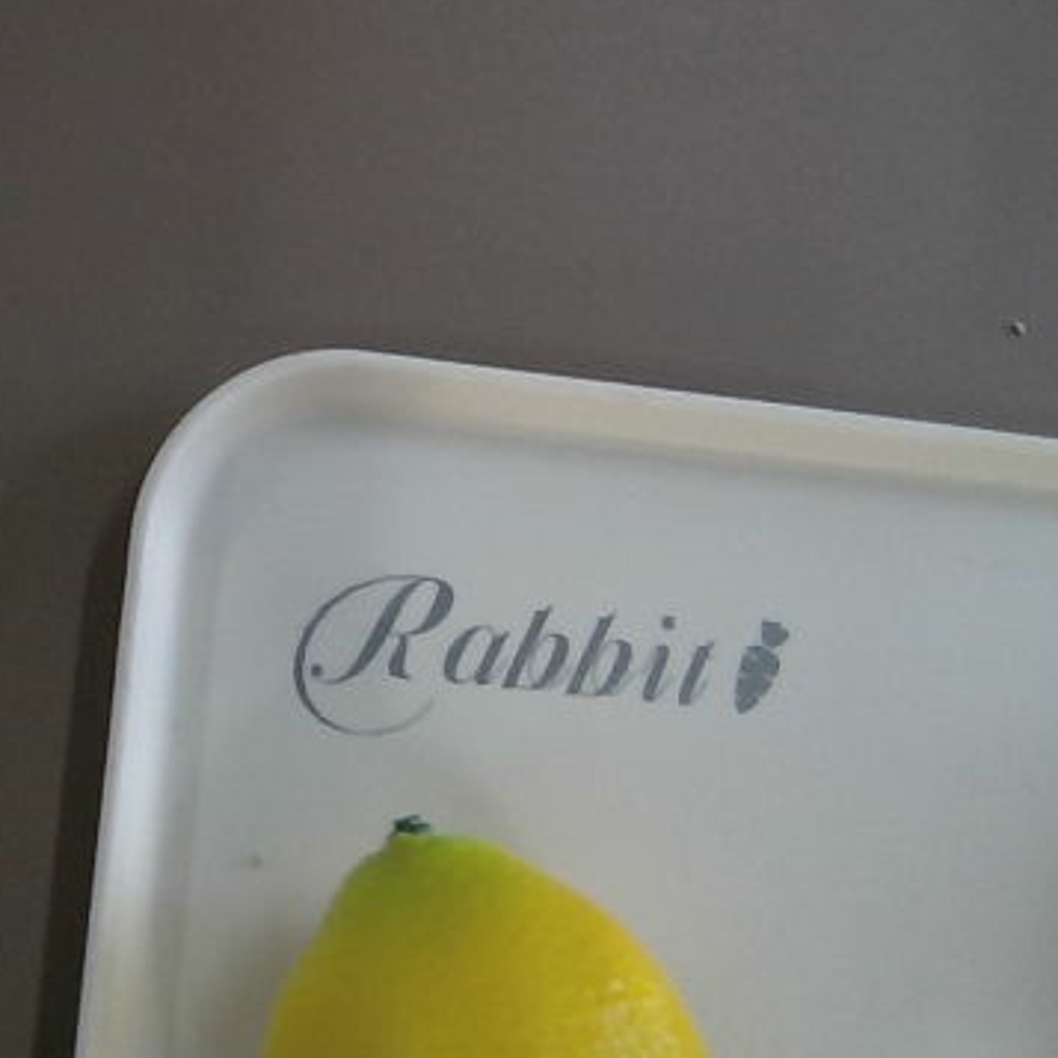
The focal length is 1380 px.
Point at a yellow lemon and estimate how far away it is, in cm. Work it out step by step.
Pixel: (469, 1003)
Edges: (288, 980), (668, 980)
Size in pixels = 668 − 288 = 380 px
True size ≈ 5.1 cm
Distance = focal length × true size / size in pixels = 1380 × 5.1 / 380 = 18.5 cm
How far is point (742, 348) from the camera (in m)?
0.26
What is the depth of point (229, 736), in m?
0.23
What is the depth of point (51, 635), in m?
0.23
